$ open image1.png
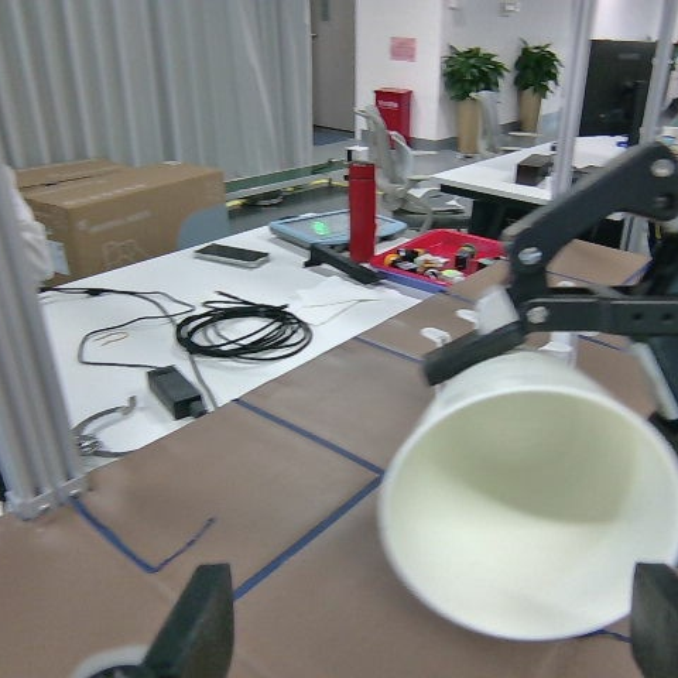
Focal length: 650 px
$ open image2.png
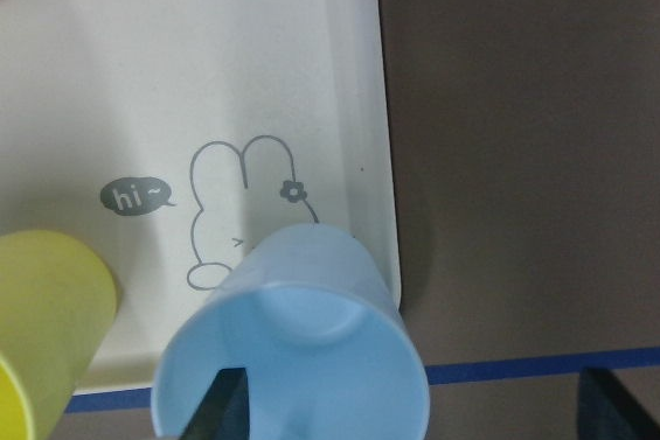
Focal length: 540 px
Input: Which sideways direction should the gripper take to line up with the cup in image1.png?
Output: right
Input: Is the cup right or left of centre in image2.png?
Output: left
